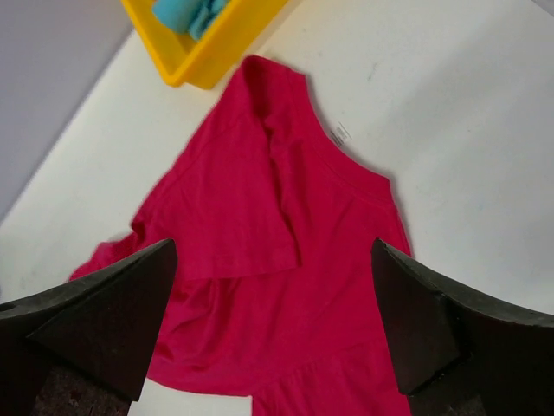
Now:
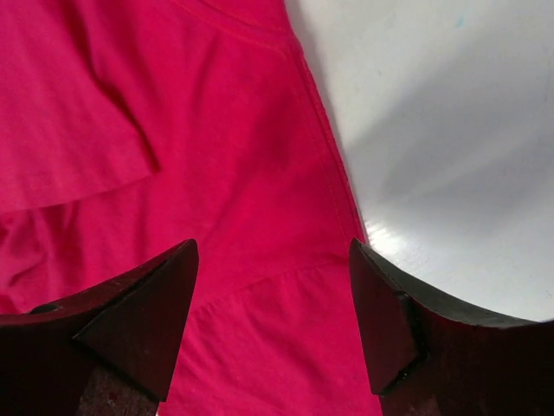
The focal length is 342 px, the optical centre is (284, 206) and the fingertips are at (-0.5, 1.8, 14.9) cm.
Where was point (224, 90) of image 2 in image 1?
[352, 226]
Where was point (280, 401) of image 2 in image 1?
out of view
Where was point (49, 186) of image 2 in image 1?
[230, 266]
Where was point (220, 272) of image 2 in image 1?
[327, 337]
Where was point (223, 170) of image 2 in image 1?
[344, 268]
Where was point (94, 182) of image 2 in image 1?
[259, 267]
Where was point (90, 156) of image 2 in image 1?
[261, 252]
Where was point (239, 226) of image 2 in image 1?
[347, 305]
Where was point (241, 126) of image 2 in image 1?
[359, 246]
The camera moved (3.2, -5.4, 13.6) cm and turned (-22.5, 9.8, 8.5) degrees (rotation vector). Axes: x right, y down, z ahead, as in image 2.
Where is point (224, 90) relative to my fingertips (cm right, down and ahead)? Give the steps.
In image 1: (352, 226)
Lens distortion: small
Corrected for the turn = (352, 226) rotated by (22.5, -9.8, -8.5) degrees = (286, 82)
Disparity in x = 286 - 224 = 62 px
Pixels from centre = 286 - 284 = 2 px
Depth = (focal length × move right - pixels from centre × move ahead) / disparity = (342 × 3.2 - 2 × 13.6) / 62 = (1094.4 - 27.2) / 62 = 1067.2 / 62 = 17.2 cm
Right of the camera = (x - centre x) × depth / focal length = (224 - 284) × 17.2 / 342 = -3.0 cm
Down from the camera = (y - centre y) × depth / focal length = (90 - 206) × 17.2 / 342 = -5.8 cm
From the fingertips = (right, down, depth) - fingertips = (-3.0, -5.8, 17.2) - (-0.5, 1.8, 14.9) = (-2.5, -7.6, 2.3) cm
Between the fingers? no
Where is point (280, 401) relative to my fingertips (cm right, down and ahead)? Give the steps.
In image 1: out of view, so can't triangulate
Depth by eye ≈ 23.9 cm
Right of the camera ≈ -0.3 cm
Down from the camera ≈ 13.8 cm
From the fingertips = (right, down, depth) - fingertips = (-0.3, 13.8, 23.9) - (-0.5, 1.8, 14.9) = (0.2, 12.0, 9.0) cm
Between the fingers? no
